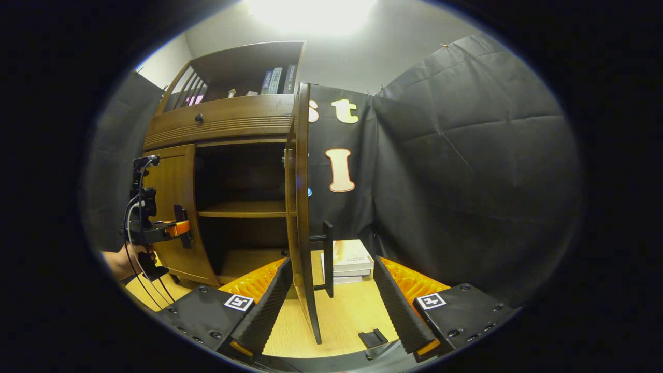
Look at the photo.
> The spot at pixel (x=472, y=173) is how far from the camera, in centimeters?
Roughly 17.1cm.
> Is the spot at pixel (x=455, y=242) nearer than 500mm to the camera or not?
Yes.
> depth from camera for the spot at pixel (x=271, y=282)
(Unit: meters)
Roughly 0.088m.
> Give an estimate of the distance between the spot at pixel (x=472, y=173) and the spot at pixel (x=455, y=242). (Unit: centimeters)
Roughly 12.1cm.
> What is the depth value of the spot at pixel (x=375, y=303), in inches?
Roughly 5.9in.
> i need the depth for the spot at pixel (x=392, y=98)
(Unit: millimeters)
Roughly 338mm.
